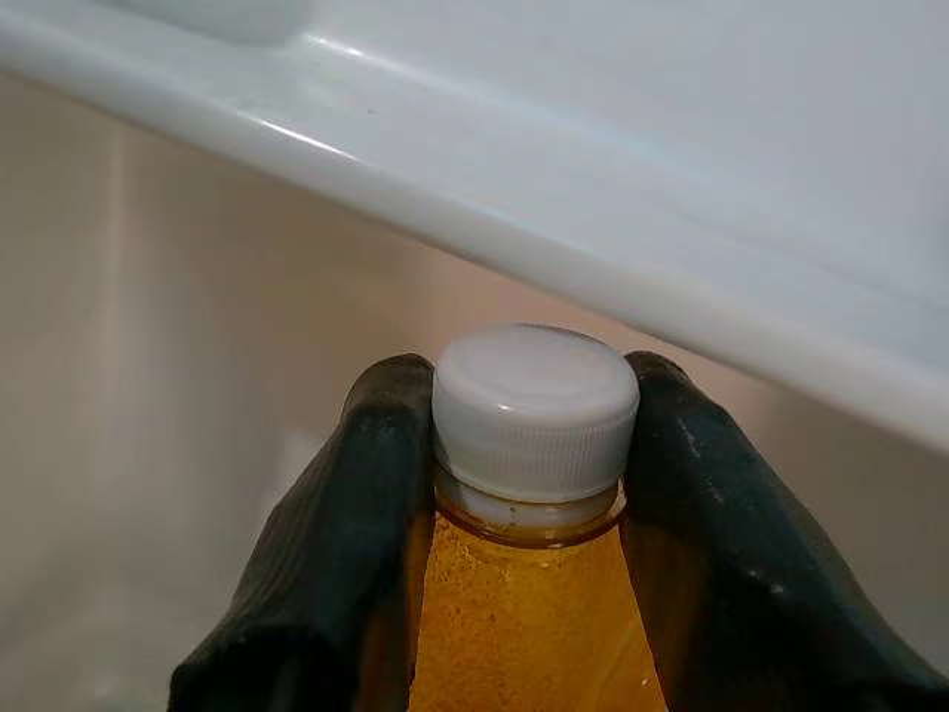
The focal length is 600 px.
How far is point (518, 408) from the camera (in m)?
0.07
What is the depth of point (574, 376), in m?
0.08
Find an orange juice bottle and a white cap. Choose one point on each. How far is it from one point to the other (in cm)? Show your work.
Orange juice bottle: at (531, 626), depth ~ 8.3 cm
White cap: at (536, 404), depth ~ 7.2 cm
Gap in the image plane ~ 3.2 cm
Depth gap = 8.3 - 7.2 = 1.1 cm
Distance = sqrt(gap in the image plane**2 + depth gap**2) = sqrt(3.2**2 + 1.1**2) = 3.4 cm
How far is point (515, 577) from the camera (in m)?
0.08
